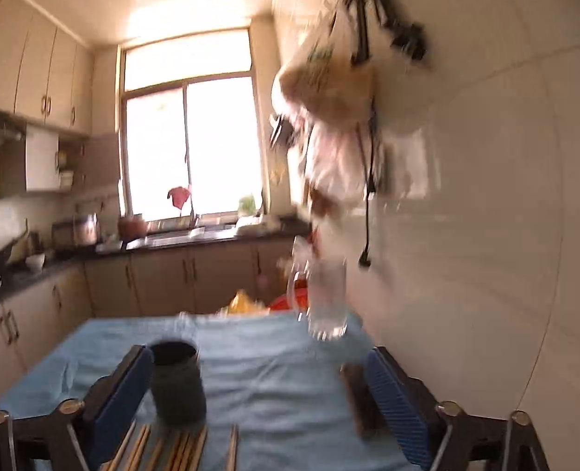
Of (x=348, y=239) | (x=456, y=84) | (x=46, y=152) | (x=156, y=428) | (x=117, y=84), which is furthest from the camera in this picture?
(x=117, y=84)

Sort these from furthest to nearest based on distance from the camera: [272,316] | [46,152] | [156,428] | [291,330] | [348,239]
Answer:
[46,152] → [348,239] → [272,316] → [291,330] → [156,428]

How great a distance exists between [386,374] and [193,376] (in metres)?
0.305

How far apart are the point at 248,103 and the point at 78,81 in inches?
56.55

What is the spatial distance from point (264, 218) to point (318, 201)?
643 millimetres

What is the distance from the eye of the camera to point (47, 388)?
0.319 metres

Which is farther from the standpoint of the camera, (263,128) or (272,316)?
(263,128)

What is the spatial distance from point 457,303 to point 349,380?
0.225m

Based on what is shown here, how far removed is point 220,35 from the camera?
6.649 feet

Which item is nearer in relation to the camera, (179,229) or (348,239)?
(348,239)

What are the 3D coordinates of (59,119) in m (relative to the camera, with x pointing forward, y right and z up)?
(1.378, -1.554, 0.886)

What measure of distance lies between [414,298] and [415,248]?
10.6 cm

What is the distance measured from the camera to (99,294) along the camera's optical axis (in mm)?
1499

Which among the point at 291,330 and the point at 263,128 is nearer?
the point at 291,330

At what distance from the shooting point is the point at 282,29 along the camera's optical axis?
1.736 metres

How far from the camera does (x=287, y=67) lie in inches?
24.80

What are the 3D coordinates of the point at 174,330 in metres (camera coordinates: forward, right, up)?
(0.599, -0.268, -0.220)

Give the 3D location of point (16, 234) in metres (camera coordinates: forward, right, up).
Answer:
(1.298, -1.880, 0.085)

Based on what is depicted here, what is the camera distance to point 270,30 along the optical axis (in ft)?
6.466

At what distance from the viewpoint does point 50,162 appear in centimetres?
139.8

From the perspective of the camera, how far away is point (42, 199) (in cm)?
161.3

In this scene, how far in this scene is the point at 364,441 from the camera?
27.7 centimetres

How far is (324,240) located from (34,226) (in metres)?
2.075
